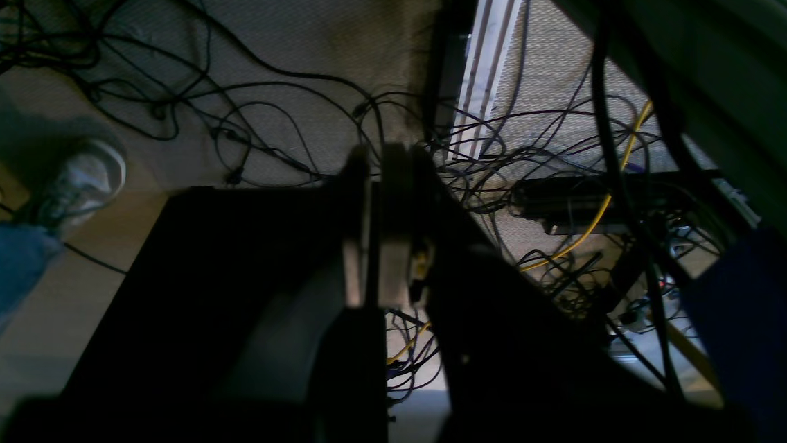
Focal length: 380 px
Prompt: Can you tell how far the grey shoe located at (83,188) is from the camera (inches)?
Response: 30.2 inches.

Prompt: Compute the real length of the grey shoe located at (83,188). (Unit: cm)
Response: 20.4 centimetres.

